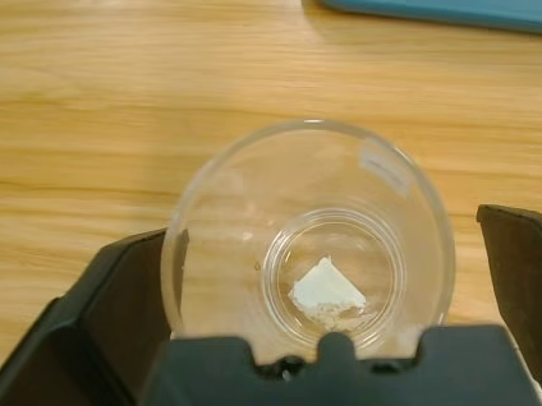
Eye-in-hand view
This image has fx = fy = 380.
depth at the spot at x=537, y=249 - 8.0 cm.
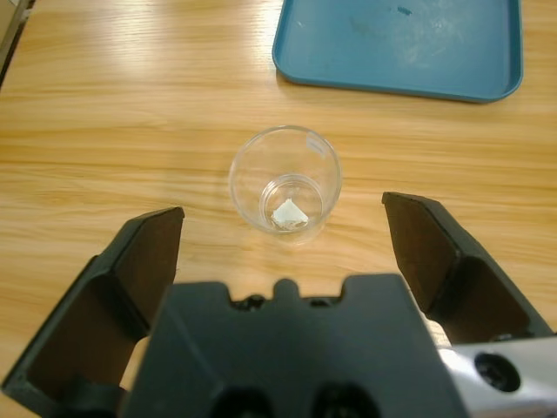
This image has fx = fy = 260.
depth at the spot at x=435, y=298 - 8.2 cm.
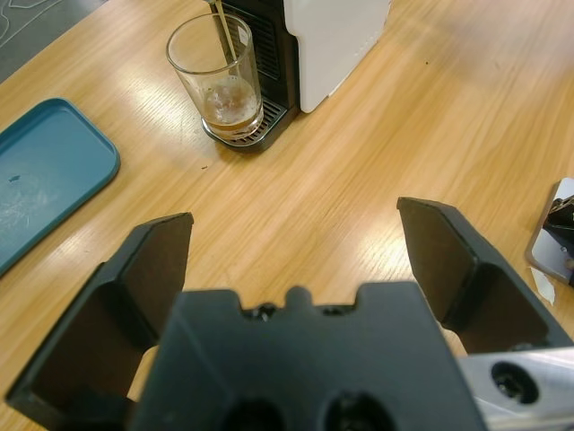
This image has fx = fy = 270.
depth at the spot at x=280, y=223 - 28.2 cm.
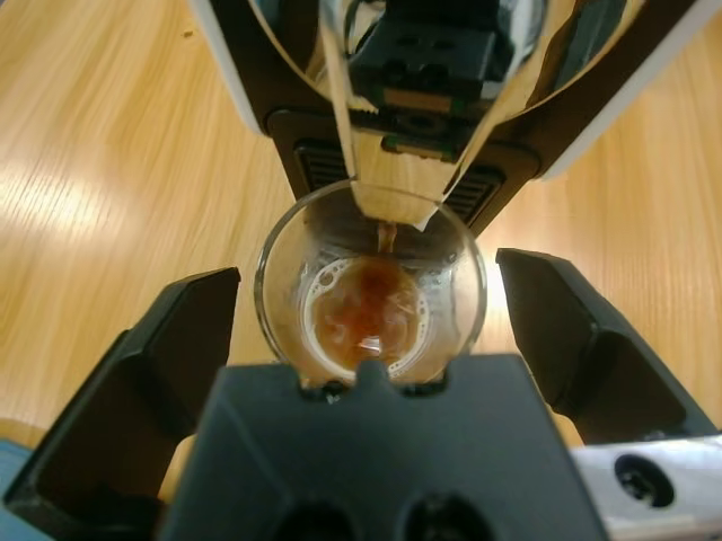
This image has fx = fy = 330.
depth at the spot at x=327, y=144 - 10.5 cm.
